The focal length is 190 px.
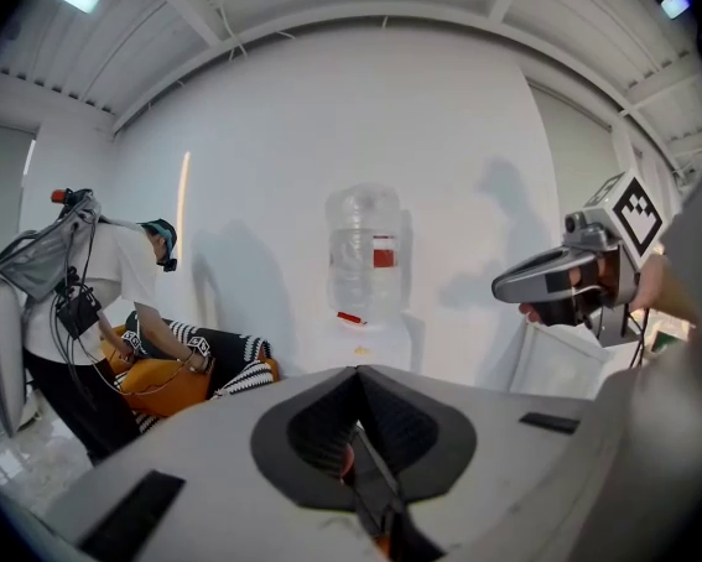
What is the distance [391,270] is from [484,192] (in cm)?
65.8

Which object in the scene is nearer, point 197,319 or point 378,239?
point 378,239

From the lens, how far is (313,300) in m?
0.889

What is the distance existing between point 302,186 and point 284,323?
699mm

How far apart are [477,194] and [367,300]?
73.7 cm

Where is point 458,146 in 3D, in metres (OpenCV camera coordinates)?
(0.528, -0.647, 0.710)

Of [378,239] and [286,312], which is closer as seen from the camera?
[378,239]

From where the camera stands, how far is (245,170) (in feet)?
2.741

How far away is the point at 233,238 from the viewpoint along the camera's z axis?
0.892 m

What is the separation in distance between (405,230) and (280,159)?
2.378ft

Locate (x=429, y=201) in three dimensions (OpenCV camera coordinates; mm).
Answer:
(355, -360, 772)

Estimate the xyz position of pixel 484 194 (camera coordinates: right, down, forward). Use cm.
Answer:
(64.3, -40.6, 73.4)

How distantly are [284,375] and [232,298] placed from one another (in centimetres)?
52.8

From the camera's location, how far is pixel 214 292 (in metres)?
0.949

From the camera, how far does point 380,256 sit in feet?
1.840

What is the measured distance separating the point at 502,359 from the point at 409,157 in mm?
1167

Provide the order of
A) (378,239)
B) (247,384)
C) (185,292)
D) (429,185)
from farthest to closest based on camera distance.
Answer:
(185,292) > (429,185) > (247,384) > (378,239)

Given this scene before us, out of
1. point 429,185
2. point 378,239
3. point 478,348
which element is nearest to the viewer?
point 378,239

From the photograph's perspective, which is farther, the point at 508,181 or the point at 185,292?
the point at 185,292

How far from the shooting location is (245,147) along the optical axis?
81.7 cm

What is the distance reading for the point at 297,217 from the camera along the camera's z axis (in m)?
0.843

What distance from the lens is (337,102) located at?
73.3 cm

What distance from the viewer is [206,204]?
88.4cm
